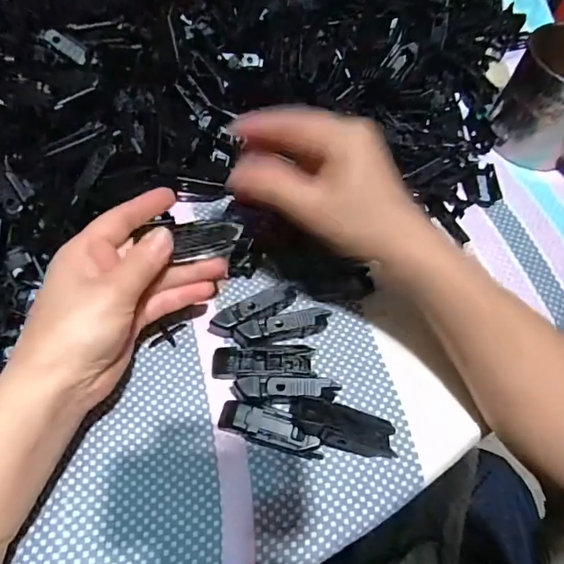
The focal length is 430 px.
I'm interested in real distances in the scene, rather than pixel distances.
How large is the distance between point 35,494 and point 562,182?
479 millimetres

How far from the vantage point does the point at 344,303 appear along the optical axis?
1.067ft

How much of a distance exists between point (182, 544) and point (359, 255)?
0.192m

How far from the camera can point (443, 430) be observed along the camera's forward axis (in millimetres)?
285

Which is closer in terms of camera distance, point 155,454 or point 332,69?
point 155,454

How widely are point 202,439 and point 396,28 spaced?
418mm

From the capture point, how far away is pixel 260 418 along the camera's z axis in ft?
0.876

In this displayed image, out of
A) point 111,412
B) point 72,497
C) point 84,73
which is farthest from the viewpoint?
point 84,73

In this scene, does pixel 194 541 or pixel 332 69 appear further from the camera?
pixel 332 69

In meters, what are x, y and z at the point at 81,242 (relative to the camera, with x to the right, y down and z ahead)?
(-0.107, -0.021, 0.232)

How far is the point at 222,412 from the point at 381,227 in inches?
5.99

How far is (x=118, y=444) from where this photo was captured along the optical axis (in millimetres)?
268

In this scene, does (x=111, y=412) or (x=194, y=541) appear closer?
(x=194, y=541)

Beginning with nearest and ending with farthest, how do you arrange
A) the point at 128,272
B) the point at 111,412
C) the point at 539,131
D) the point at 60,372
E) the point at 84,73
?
the point at 60,372, the point at 128,272, the point at 111,412, the point at 84,73, the point at 539,131

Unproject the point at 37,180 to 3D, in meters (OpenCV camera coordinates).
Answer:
(-0.181, -0.076, 0.323)

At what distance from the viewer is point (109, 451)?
0.871 feet

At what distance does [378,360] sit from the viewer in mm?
305

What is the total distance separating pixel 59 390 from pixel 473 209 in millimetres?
345

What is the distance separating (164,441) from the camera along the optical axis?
0.271 metres

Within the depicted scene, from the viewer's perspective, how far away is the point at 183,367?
295 mm

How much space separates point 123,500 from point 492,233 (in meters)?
0.341

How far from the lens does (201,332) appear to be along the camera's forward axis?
30.7 cm

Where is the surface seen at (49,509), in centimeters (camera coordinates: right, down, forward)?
(-13.3, 13.0, 24.8)
